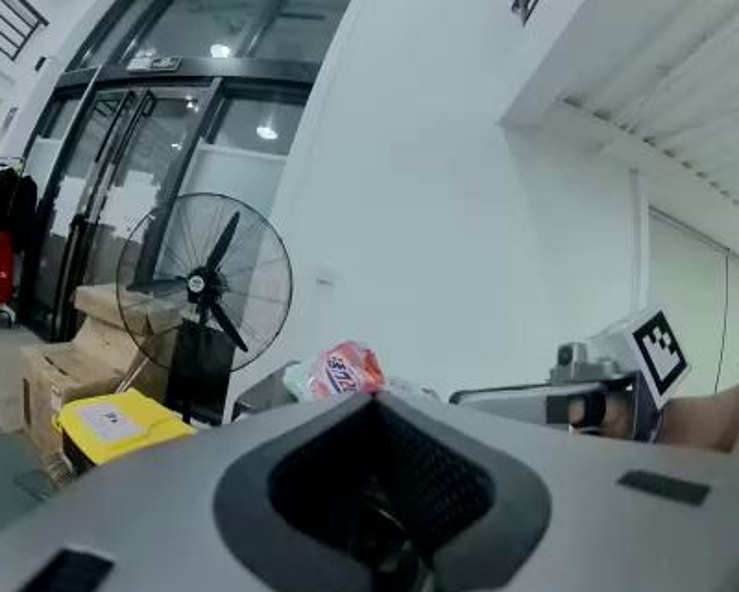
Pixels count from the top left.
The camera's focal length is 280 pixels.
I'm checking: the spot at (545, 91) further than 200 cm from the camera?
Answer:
nope
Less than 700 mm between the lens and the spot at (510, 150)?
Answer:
nope
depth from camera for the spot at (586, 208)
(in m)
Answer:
approximately 1.419 m
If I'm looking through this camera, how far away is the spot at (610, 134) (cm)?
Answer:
approximately 130.9 cm
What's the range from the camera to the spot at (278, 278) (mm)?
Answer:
approximately 1170 mm
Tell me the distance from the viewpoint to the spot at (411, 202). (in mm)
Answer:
approximately 1400 mm
